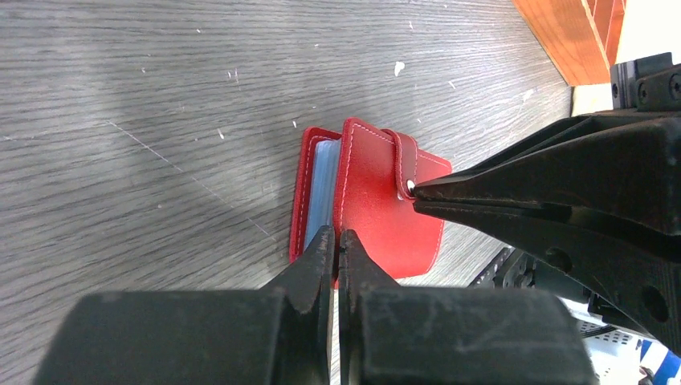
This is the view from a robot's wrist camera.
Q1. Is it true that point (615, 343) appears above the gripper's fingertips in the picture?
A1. no

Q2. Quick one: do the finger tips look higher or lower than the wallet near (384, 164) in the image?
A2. lower

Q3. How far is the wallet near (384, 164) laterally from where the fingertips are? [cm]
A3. right 2.3

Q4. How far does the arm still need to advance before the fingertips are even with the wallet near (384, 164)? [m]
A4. 0.034

